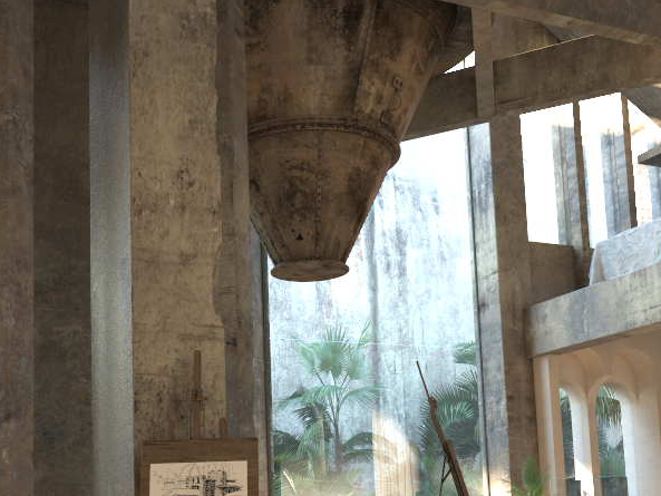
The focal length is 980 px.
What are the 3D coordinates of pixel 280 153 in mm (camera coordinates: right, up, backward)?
(-499, 912, -9867)

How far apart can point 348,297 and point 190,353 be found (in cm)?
4821

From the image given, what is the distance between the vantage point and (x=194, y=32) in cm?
692

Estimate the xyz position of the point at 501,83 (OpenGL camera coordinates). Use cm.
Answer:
(195, 186, -1196)

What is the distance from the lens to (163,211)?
645 cm

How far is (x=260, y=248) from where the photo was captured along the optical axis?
1315cm

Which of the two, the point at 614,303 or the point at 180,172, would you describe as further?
the point at 614,303

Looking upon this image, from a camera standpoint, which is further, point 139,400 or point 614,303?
point 614,303

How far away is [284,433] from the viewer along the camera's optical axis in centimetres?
5035

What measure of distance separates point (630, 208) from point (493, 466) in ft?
15.2

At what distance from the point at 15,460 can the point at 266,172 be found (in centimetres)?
414

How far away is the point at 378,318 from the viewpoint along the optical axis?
5657cm

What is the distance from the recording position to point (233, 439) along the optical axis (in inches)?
225

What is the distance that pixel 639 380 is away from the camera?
49.0 feet

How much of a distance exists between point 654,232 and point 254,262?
5169mm

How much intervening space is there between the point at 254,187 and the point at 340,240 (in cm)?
102

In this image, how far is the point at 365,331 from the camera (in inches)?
2055

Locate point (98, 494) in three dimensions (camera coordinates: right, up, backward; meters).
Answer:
(-1.62, -1.71, -6.61)

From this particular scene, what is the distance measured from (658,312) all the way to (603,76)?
284cm

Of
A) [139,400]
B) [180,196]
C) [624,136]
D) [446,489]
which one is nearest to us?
[139,400]

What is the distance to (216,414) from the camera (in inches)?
245

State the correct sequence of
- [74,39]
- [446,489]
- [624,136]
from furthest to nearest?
[446,489] → [624,136] → [74,39]

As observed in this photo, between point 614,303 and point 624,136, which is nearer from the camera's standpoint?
point 614,303
